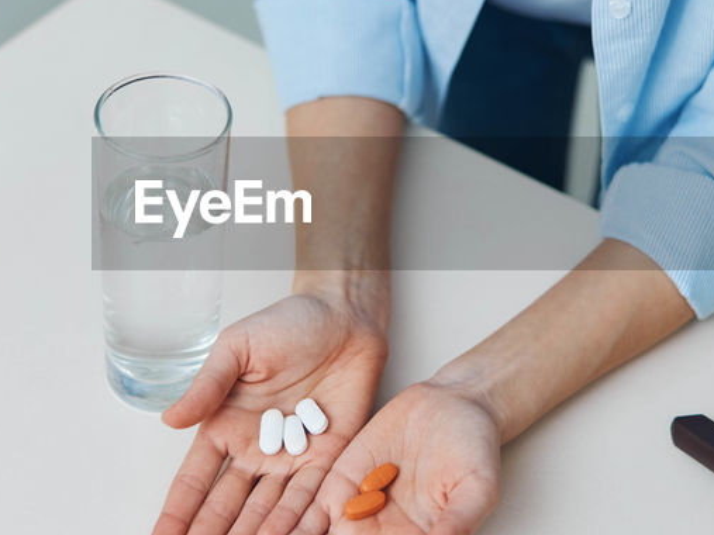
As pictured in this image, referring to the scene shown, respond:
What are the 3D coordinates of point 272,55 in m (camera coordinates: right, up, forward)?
(-0.06, 0.16, 1.13)

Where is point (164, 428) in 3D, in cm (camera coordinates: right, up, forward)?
(-11, -9, 89)

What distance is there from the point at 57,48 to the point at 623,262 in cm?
45

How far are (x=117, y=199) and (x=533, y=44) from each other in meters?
0.59

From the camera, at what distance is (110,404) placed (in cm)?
90

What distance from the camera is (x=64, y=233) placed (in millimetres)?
993

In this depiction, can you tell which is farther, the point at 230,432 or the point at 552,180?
the point at 552,180

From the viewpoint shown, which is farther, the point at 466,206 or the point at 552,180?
the point at 552,180

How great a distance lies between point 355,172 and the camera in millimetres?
1031

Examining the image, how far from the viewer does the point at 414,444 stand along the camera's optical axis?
0.87 metres

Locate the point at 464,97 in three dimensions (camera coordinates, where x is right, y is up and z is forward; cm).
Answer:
(10, 16, 138)

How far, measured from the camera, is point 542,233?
3.38 feet

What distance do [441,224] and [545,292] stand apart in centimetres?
10

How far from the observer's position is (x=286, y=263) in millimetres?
1018

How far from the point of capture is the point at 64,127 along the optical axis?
1064 mm

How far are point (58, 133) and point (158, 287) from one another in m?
0.24

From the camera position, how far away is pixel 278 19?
1.14 m

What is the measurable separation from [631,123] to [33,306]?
0.49 metres

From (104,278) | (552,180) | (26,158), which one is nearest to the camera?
(104,278)

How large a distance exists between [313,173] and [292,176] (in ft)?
0.11

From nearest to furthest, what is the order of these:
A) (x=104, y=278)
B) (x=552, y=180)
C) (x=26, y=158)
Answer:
(x=104, y=278)
(x=26, y=158)
(x=552, y=180)

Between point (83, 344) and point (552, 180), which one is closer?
point (83, 344)

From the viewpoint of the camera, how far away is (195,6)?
237 cm
